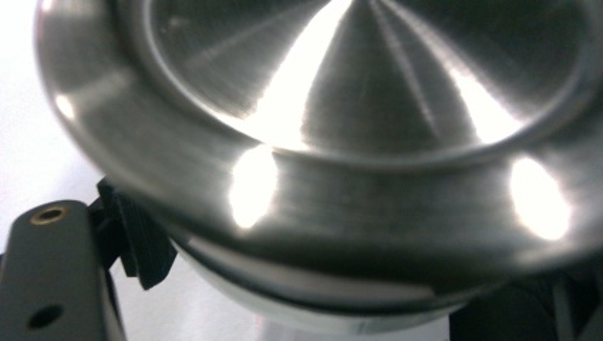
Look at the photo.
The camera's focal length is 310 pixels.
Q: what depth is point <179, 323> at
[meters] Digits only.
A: 0.173
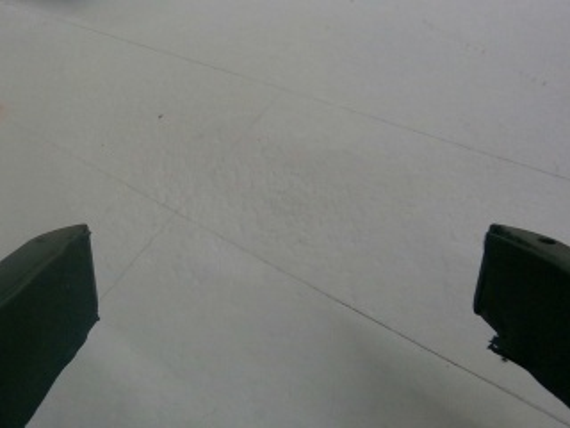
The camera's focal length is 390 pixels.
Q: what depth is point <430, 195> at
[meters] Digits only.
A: 0.172
